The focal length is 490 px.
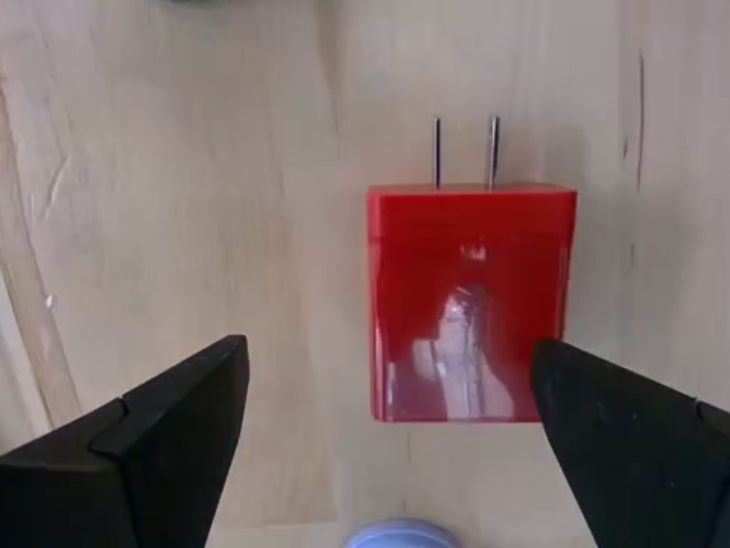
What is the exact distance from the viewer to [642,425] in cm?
7.2

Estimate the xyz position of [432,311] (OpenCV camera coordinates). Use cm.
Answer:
(1.5, 0.9, 11.5)

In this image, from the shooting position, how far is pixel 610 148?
0.434ft

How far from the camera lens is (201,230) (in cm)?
13.8

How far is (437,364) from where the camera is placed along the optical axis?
11.8 centimetres

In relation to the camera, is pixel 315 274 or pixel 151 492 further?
pixel 315 274

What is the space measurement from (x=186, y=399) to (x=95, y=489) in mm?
23

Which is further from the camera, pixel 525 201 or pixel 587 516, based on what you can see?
pixel 525 201

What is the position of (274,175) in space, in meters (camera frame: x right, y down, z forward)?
(-0.025, -0.027, 0.134)

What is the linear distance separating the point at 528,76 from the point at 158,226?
108mm

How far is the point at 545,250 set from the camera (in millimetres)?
112

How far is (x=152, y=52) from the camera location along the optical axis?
127mm

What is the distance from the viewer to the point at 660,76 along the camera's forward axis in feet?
0.420

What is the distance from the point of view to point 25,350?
0.483ft

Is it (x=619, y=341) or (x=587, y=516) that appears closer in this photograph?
(x=587, y=516)

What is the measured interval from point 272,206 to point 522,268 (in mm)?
68

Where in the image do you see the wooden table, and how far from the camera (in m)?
(157,183), 0.135 m

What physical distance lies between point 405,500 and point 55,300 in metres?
0.125

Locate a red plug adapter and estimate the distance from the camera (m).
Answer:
(470, 297), 0.114 m
